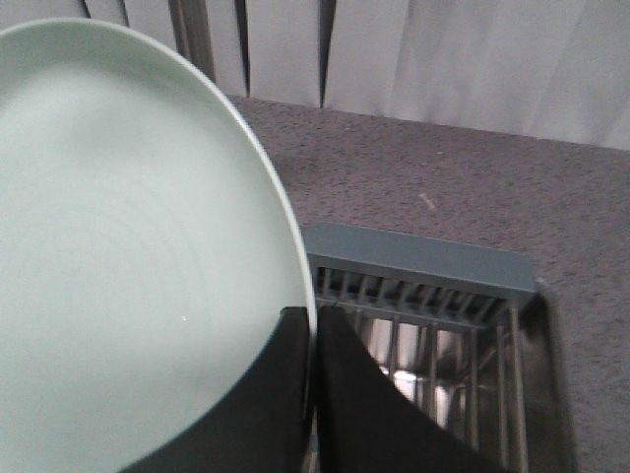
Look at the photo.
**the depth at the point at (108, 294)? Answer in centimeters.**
15.7

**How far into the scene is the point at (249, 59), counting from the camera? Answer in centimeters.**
48.4

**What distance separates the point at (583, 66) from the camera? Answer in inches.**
17.0

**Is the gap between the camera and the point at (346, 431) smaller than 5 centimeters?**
no

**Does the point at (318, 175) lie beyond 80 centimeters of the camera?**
no

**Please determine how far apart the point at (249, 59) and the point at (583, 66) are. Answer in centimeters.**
30.5

